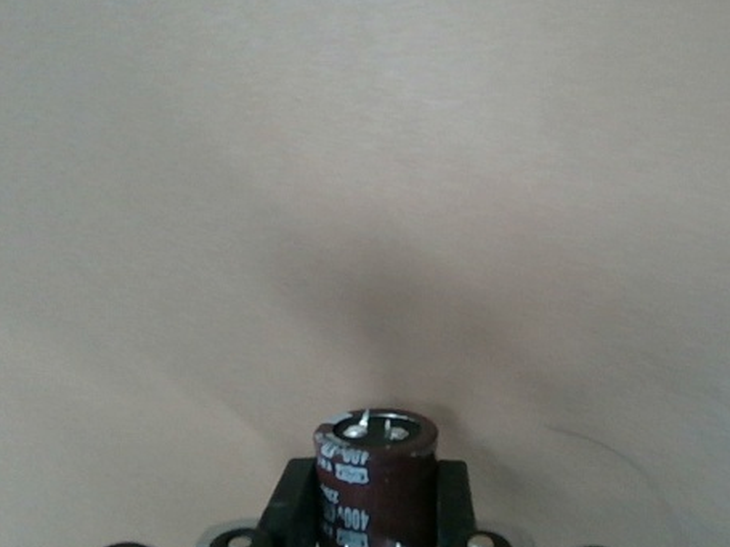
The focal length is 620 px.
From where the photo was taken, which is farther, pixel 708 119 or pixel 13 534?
pixel 13 534

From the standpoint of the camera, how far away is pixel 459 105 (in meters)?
0.166

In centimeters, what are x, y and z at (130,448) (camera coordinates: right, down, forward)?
(-7.4, 5.5, 20.1)

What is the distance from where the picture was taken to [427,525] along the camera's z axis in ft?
0.465

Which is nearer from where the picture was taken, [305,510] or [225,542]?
[225,542]

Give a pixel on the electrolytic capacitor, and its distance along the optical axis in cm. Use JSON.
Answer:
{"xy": [376, 534], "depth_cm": 13.6}

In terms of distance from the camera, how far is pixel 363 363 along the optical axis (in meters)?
0.181

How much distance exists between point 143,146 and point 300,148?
0.156ft

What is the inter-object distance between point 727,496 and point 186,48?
0.645 feet

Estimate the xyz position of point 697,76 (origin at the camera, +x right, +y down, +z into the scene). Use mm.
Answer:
(84, -50, 152)

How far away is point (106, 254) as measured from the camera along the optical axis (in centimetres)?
19.4

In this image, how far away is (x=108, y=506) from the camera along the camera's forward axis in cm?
20.6

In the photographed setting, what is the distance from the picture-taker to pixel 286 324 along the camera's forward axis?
184mm

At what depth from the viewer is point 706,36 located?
15.0cm

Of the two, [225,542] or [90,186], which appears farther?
[90,186]

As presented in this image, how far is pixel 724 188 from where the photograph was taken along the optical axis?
0.505ft

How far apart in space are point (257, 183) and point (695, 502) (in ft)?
0.503

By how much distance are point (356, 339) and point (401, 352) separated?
1.4 cm
